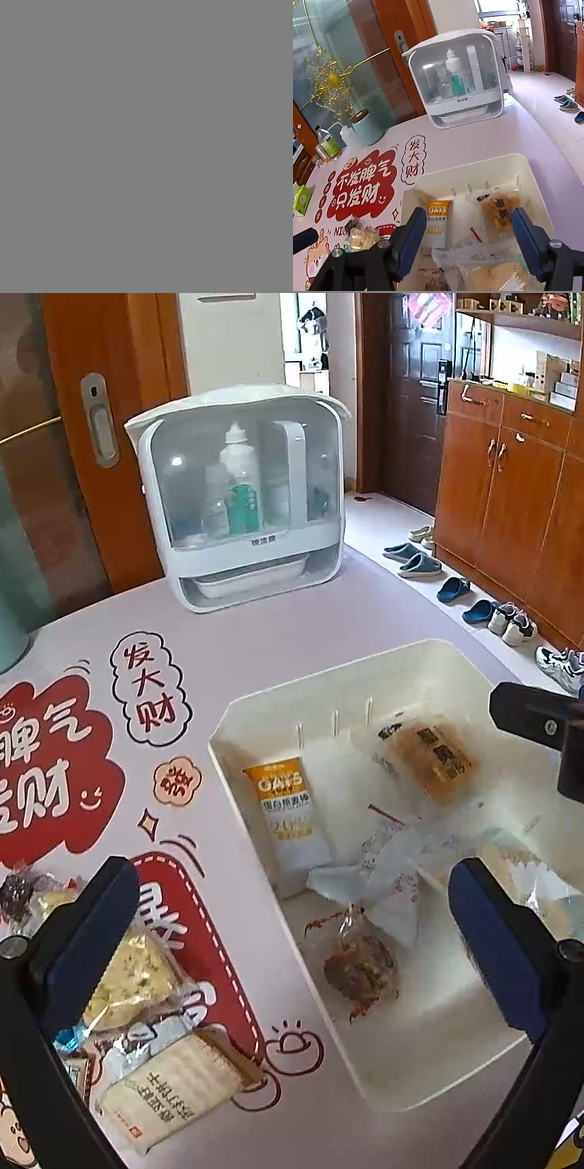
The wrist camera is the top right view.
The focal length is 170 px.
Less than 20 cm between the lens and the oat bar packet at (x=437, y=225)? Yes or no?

No.

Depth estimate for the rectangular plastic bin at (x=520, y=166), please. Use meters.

I'd estimate 0.293 m.

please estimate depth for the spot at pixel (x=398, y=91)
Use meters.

I'd estimate 0.702 m.

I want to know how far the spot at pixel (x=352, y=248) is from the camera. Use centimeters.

It's roughly 31.8 cm from the lens.

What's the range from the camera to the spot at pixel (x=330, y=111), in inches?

I'd say 28.7 in.

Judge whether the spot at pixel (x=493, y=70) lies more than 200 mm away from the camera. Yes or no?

Yes.

